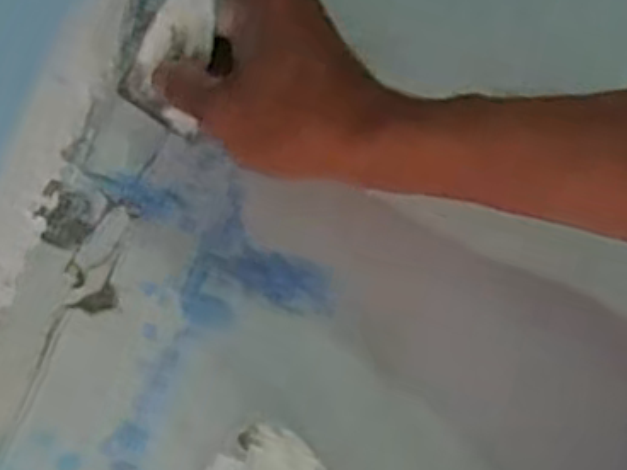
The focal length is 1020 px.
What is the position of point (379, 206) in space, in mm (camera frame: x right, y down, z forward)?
(30, -13, 469)

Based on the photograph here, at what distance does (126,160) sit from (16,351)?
0.103 metres

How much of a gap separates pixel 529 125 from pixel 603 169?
34mm

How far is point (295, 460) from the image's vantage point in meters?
0.404

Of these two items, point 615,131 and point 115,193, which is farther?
point 115,193

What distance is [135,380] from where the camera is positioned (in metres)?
0.457

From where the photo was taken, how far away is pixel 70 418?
17.81 inches

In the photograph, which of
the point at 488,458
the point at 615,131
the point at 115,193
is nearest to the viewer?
the point at 615,131

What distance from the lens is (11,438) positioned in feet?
1.480

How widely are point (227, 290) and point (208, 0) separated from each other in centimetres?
13.2

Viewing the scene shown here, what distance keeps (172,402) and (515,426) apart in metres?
0.150

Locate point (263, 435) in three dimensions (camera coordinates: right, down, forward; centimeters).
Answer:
(-2.0, 7.8, 40.5)

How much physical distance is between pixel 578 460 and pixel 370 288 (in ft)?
0.380

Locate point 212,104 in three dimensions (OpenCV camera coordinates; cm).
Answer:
(-4.5, -5.7, 44.5)

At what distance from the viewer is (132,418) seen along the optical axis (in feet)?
1.482

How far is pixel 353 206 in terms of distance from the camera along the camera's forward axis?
47.0 centimetres

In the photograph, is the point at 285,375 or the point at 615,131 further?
the point at 285,375

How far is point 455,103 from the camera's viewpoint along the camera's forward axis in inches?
16.09

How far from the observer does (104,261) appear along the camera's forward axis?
476 mm

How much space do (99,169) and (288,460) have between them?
0.176 metres

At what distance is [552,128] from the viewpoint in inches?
15.10

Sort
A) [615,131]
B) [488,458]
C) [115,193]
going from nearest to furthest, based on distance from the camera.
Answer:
[615,131] → [488,458] → [115,193]
